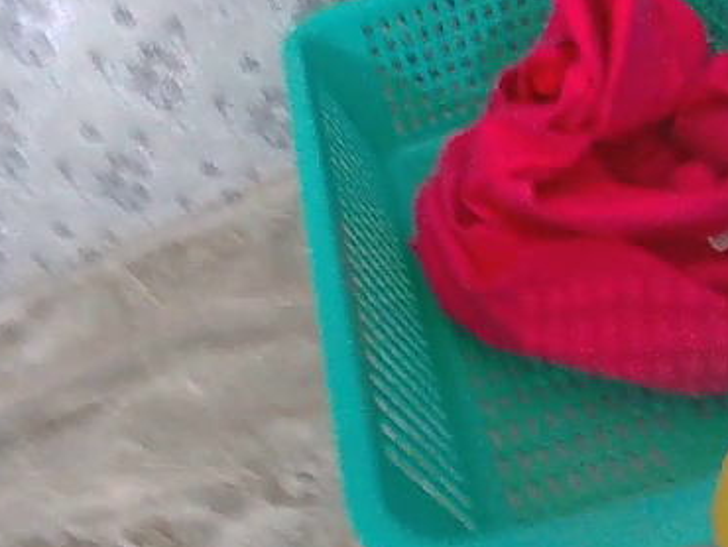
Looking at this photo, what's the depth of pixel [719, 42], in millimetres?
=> 436 millimetres.
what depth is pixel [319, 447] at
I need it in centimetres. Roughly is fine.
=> 39 centimetres.
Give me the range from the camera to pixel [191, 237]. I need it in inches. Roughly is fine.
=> 21 inches.
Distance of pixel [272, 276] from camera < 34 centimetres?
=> No.
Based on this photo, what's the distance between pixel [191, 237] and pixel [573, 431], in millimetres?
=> 288 millimetres.
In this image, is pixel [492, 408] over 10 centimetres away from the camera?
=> Yes.
